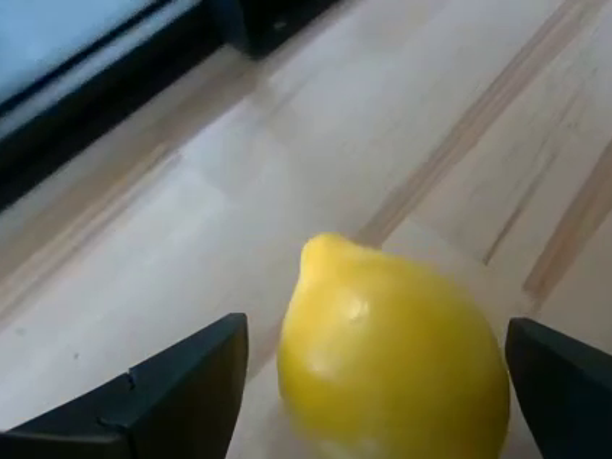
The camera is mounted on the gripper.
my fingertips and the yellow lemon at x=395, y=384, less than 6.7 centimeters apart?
Yes
